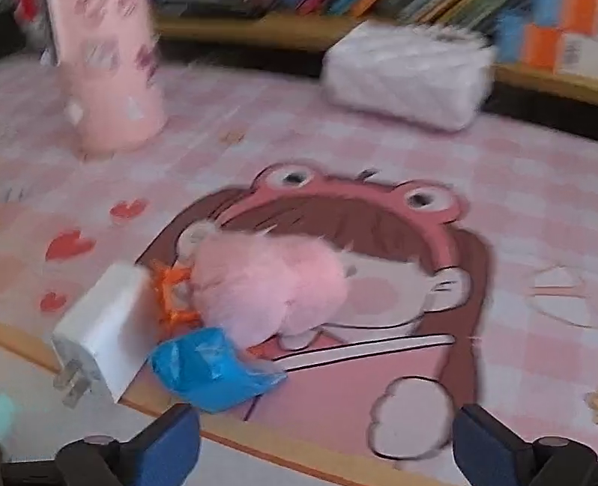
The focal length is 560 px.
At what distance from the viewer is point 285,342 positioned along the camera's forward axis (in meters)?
0.268

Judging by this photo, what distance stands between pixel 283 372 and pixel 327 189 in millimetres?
156

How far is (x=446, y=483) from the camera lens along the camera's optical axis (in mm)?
203

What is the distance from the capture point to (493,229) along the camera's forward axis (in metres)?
0.332

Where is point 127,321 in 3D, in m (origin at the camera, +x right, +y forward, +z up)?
(-0.076, 0.235, -0.034)

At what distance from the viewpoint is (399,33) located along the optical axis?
0.449m

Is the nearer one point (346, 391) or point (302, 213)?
point (346, 391)

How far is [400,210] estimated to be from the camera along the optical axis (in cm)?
35.0

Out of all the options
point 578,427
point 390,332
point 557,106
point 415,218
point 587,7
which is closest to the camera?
point 578,427

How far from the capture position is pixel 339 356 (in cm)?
26.0

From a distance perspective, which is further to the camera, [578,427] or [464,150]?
[464,150]

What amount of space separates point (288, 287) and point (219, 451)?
0.246ft

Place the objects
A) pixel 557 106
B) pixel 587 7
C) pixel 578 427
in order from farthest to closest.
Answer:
pixel 557 106, pixel 587 7, pixel 578 427

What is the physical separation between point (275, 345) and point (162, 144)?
23.6cm

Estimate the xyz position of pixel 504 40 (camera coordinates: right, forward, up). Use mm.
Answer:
(180, 452, 184)

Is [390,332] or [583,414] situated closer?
[583,414]

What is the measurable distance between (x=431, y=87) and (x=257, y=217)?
171mm

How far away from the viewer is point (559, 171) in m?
0.385

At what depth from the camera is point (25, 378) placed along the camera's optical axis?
0.830 feet

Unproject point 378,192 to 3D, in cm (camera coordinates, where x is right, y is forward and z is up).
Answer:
(5.2, 36.7, 3.4)

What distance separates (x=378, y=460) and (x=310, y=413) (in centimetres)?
3.7

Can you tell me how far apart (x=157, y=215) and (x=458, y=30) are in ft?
1.068

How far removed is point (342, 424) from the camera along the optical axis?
22.9 cm
